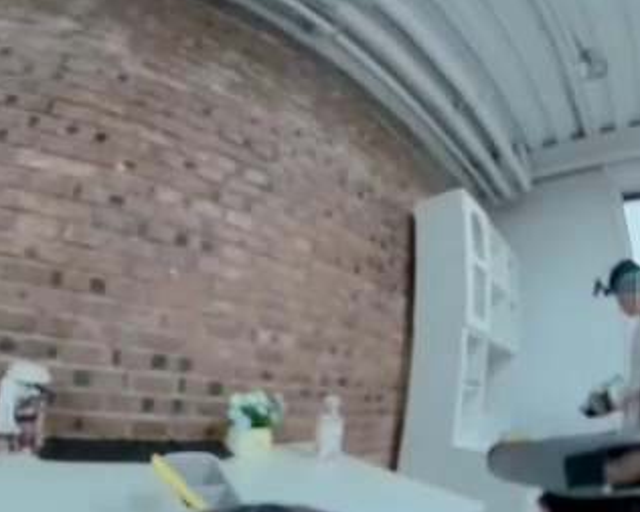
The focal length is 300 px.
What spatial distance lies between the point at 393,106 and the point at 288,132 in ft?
3.278

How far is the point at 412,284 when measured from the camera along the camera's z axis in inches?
62.00

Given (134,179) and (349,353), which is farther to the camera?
(349,353)

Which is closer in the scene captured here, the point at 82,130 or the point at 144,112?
the point at 82,130

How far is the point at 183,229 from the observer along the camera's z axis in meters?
0.809

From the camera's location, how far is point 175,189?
82.5cm

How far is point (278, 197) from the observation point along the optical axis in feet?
3.546

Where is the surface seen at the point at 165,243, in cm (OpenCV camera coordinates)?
(-40.6, -5.0, 76.3)

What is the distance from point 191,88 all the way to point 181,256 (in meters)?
0.589

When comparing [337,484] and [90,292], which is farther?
[90,292]

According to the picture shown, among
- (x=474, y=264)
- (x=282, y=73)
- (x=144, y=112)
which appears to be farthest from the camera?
(x=474, y=264)

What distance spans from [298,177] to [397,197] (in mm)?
673

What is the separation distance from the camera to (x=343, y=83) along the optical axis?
1.584 metres

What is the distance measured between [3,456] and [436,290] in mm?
1578

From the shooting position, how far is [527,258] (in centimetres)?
224.0

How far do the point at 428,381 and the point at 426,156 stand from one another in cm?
144.2

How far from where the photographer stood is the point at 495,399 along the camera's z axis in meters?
1.811

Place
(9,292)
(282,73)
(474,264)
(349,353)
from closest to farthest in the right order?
1. (9,292)
2. (349,353)
3. (282,73)
4. (474,264)

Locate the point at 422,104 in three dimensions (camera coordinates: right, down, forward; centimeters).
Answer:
(61.9, -92.1, 186.9)

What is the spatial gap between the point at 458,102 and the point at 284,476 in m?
2.200

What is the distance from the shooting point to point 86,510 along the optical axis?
233 millimetres

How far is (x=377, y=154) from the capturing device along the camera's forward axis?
1612 mm

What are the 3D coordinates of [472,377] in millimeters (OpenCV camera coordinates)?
(718, 507, 1289)
